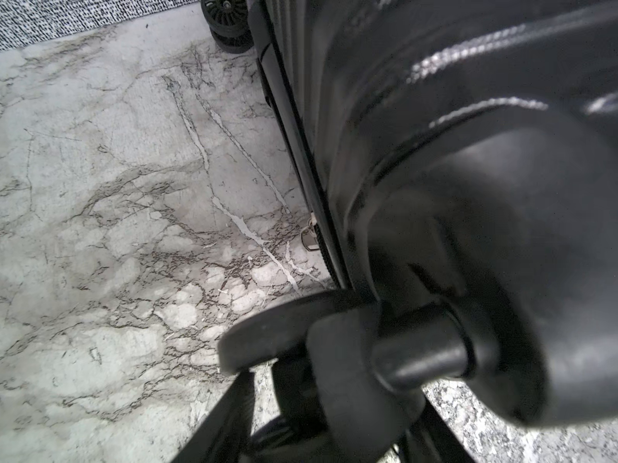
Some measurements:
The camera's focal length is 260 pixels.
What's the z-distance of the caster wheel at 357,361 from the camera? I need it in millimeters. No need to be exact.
around 57 millimetres
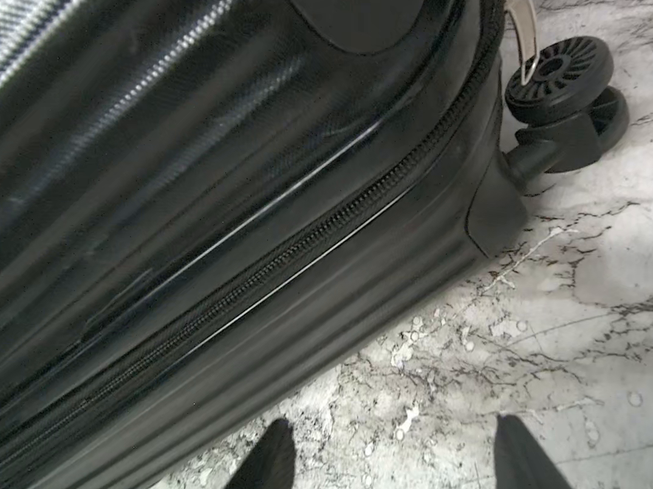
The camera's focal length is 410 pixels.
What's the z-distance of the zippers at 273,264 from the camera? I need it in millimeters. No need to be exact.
around 145 millimetres
